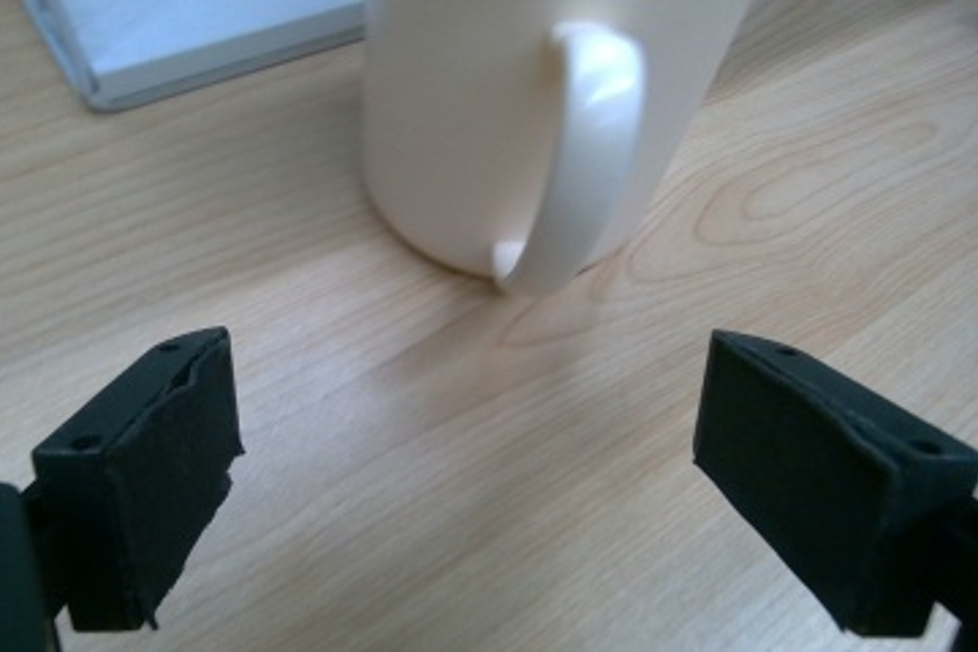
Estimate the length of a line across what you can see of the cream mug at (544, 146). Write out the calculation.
Real size ≈ 7.7 cm
Endpoints: (365, 146), (677, 146)
Size in pixels = 677 - 365 = 312 px
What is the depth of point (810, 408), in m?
0.071
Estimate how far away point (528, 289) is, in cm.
12.1
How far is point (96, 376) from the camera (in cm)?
14.0
